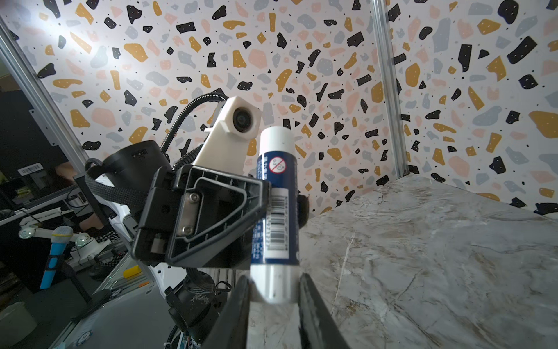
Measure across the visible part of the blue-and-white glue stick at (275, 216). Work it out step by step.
True size ≈ 8.7 cm
Edge pixels: (275, 126), (275, 304)
Size in pixels = 304 - 126 = 178 px
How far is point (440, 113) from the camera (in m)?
0.584
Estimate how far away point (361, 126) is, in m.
0.742
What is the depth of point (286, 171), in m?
0.109
